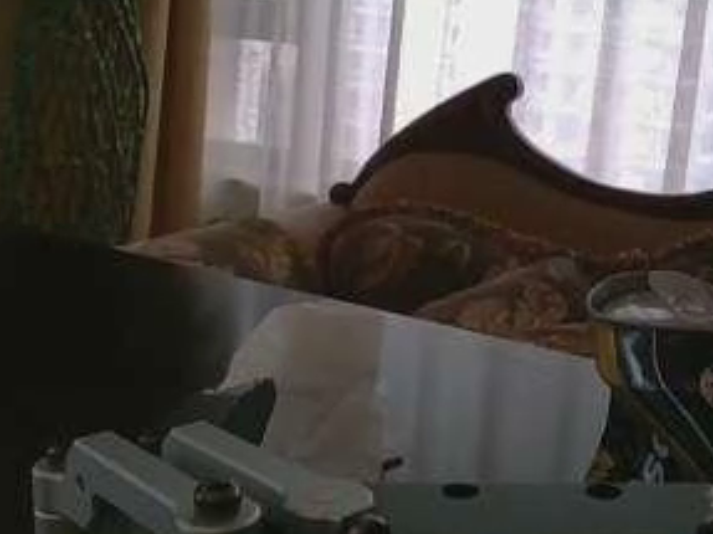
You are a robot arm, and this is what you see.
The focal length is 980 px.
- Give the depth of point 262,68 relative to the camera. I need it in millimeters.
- 2789 millimeters
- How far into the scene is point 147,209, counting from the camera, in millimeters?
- 2787 millimeters
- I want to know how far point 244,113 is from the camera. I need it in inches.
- 112.5 inches
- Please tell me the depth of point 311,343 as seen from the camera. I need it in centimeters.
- 34.2 centimeters
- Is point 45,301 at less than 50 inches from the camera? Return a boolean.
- True
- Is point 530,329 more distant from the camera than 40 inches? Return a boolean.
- True
